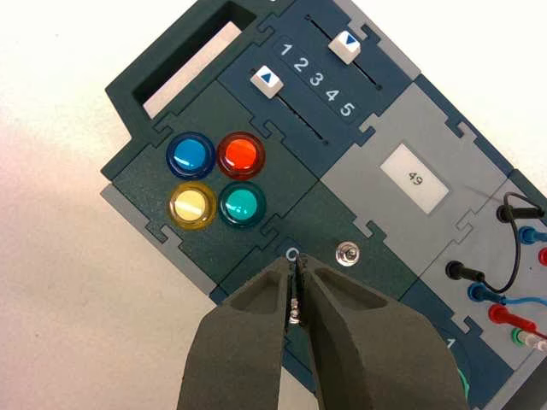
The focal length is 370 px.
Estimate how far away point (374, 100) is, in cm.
26.5
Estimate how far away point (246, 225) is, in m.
0.25
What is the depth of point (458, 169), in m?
0.27
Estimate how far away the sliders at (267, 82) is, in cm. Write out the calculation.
Actual size ≈ 1.9 cm
Opposite edges: (257, 72), (277, 92)
Apparent size = √((277 - 257)² + (92 - 72)²) = 28 px
Distance from the camera = focal length · actual size / apparent size = 370 · 1.9 / 28 = 25.1 cm
